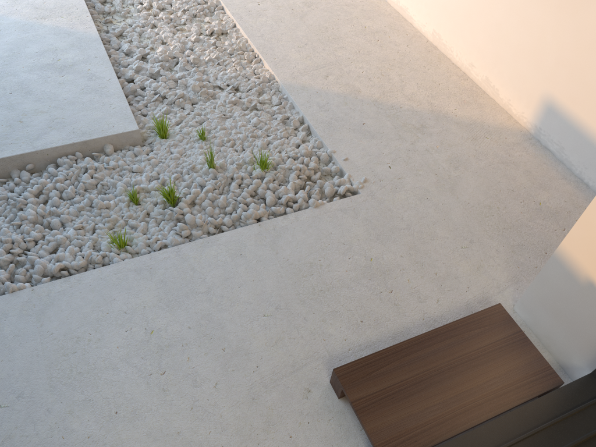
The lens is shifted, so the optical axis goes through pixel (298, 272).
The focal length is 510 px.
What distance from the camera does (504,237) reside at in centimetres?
226

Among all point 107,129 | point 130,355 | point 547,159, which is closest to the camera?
point 130,355

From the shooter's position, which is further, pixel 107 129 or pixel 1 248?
pixel 107 129

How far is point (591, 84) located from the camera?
7.65 feet

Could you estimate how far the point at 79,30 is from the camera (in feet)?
9.57

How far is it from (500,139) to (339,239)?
1152mm

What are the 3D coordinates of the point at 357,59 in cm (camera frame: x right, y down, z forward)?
(35, -126, 305)

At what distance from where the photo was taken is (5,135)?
92.1 inches

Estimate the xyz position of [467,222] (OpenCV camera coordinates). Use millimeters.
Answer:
(755, -221, 2295)

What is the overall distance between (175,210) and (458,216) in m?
1.25

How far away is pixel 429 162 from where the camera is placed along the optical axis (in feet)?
8.29

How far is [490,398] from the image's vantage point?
1.68m

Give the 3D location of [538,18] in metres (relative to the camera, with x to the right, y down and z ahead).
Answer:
(1.16, -1.22, 2.48)

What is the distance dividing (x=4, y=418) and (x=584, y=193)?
2.60 m

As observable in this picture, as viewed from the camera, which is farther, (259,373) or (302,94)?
(302,94)

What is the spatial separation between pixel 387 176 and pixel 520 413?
49.3 inches

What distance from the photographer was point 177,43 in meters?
2.98

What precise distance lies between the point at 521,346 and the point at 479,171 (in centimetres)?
104

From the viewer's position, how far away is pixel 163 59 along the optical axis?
2.91m

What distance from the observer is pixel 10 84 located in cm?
257

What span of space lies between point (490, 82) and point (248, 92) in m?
1.35

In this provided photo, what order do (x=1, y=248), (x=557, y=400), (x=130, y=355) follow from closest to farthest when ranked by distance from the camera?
(x=557, y=400) < (x=130, y=355) < (x=1, y=248)

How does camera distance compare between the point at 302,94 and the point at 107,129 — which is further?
the point at 302,94
